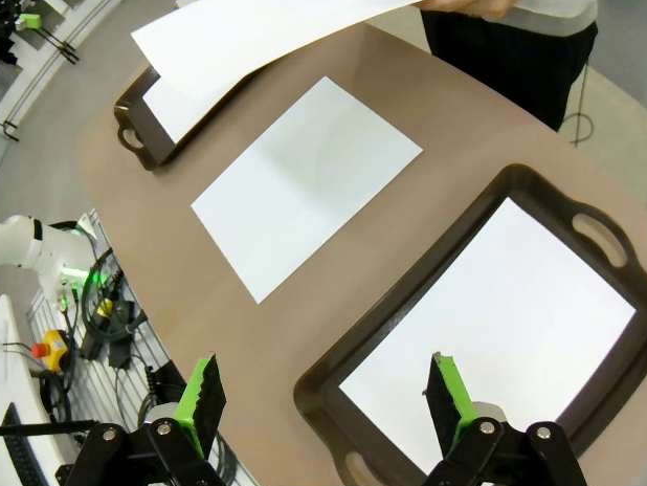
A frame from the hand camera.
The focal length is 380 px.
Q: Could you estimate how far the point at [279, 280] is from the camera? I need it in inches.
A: 19.1 in
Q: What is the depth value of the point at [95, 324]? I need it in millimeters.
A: 732 mm
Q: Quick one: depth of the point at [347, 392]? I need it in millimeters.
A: 413 mm
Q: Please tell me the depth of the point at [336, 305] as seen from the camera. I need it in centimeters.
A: 45.2 cm
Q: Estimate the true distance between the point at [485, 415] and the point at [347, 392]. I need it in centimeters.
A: 34.3 cm
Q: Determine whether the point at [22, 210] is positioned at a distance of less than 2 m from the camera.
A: no
